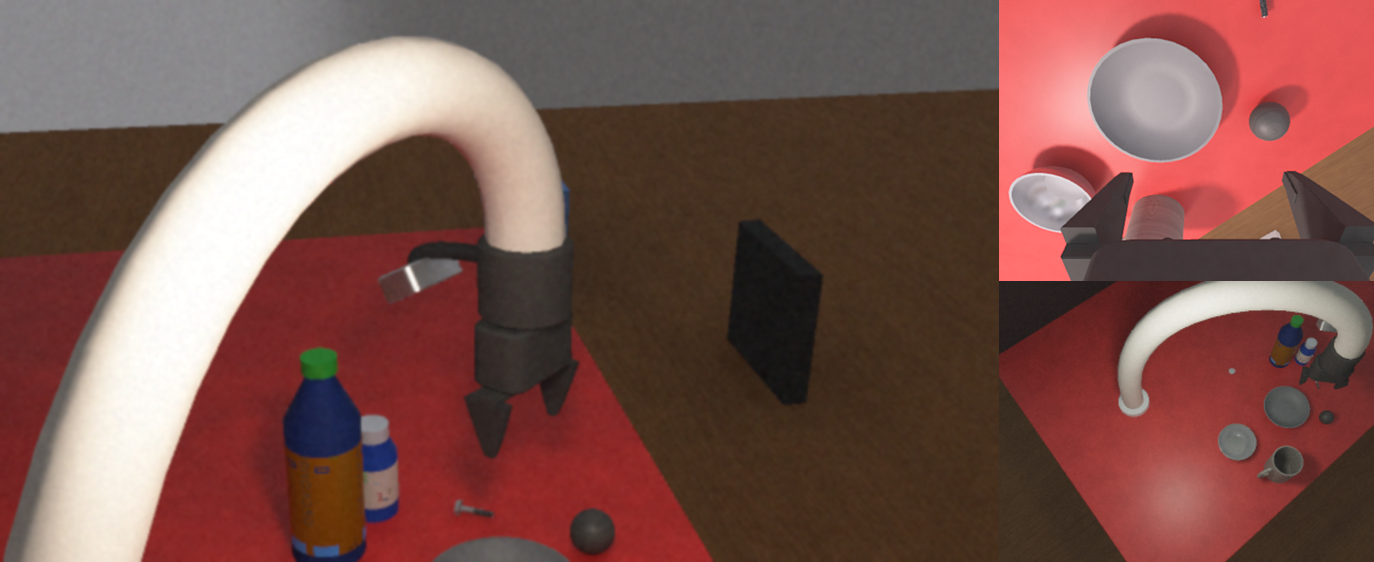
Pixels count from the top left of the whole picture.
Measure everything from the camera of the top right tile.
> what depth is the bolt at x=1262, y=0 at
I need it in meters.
0.202 m
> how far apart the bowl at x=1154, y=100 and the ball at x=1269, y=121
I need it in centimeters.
11.7 cm
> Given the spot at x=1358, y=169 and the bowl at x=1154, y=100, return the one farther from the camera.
the spot at x=1358, y=169
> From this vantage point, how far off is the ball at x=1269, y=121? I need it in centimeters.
23.0 cm
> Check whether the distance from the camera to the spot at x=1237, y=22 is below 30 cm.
yep
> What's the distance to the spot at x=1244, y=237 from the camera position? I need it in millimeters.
1738 mm
